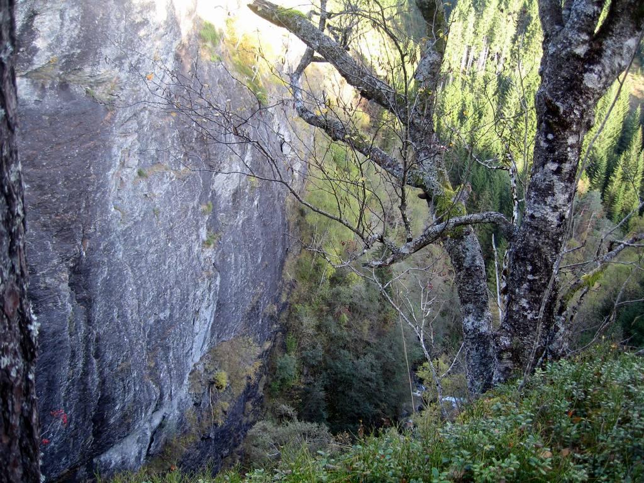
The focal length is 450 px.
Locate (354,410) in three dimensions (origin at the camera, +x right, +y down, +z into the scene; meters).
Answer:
(1.19, 6.24, 16.50)

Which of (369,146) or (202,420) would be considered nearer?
(369,146)

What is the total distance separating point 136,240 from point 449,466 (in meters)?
9.69

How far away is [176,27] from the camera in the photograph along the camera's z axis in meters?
11.4

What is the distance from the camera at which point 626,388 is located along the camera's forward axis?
7.42 feet

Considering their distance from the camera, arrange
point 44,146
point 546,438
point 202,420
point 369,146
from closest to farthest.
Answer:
1. point 546,438
2. point 369,146
3. point 44,146
4. point 202,420

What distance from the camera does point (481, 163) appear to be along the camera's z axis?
390 centimetres

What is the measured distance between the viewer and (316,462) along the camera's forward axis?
8.00 ft

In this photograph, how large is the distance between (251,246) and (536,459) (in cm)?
1389

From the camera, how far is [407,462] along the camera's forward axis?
220 cm

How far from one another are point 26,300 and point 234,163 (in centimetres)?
1284

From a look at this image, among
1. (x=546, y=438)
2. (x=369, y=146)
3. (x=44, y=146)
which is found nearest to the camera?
(x=546, y=438)

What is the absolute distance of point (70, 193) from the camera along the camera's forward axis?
29.2 ft

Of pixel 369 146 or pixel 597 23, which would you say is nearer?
pixel 597 23

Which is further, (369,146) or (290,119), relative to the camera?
(290,119)

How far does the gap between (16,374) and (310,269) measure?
17648 mm

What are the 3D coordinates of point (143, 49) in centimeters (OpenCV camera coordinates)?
(-414, -445, 1041)

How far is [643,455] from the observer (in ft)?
5.78

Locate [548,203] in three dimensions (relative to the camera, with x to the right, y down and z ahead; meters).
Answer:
(1.45, -0.24, 2.88)

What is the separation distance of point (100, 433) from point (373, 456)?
9390 millimetres

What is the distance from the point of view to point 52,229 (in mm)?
8641

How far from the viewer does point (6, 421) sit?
1.33m

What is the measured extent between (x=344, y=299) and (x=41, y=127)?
12658 millimetres
